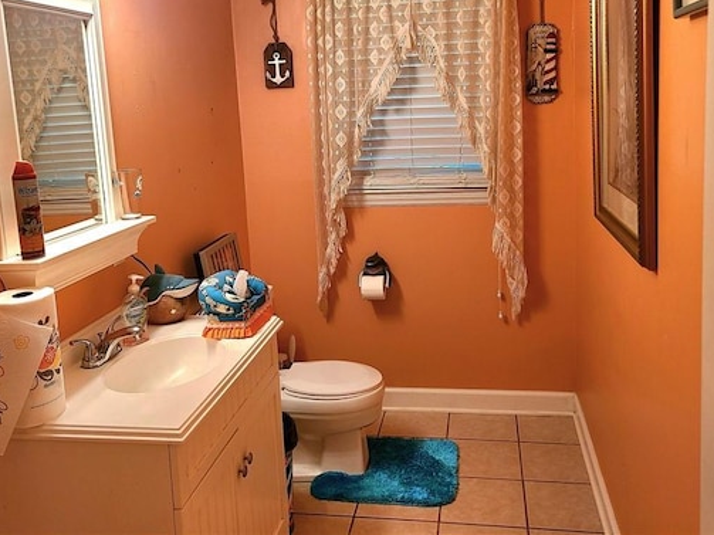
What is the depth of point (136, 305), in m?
2.096
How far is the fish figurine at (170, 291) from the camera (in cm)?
225.6
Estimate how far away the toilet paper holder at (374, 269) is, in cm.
322.7
